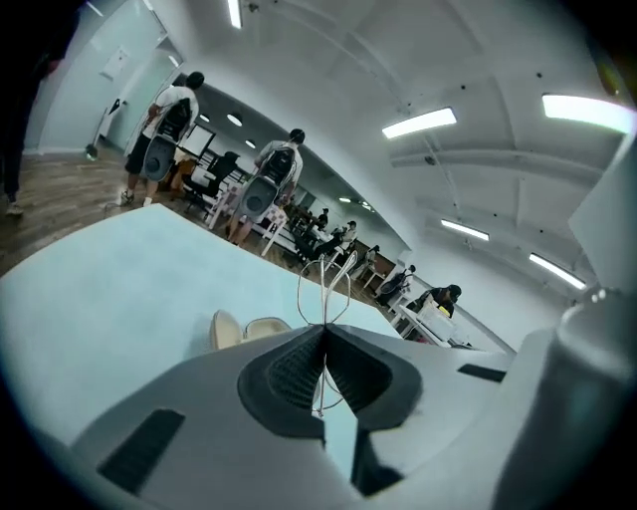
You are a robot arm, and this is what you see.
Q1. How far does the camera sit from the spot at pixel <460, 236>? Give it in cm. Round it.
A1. 351 centimetres.

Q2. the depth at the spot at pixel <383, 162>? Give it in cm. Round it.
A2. 323 centimetres.

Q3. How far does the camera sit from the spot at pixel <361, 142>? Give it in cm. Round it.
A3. 289 centimetres.

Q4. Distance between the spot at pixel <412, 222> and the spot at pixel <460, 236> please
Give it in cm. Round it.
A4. 155 centimetres.

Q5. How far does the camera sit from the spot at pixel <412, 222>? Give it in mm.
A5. 4251 millimetres.

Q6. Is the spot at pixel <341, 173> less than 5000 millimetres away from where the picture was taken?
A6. Yes.

